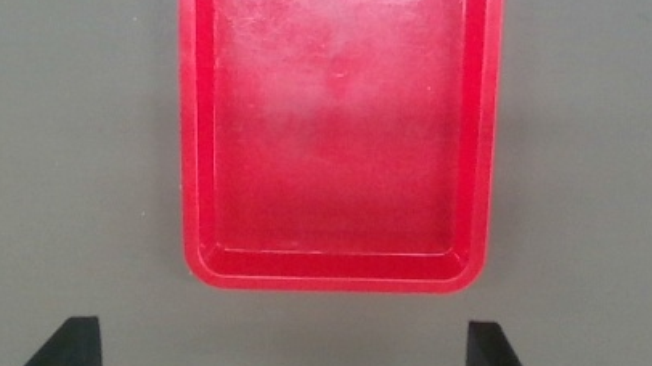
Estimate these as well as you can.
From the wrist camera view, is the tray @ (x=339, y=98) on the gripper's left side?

nope

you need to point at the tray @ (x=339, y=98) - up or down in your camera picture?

up

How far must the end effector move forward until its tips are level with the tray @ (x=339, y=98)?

388 millimetres

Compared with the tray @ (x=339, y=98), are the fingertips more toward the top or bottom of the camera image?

bottom

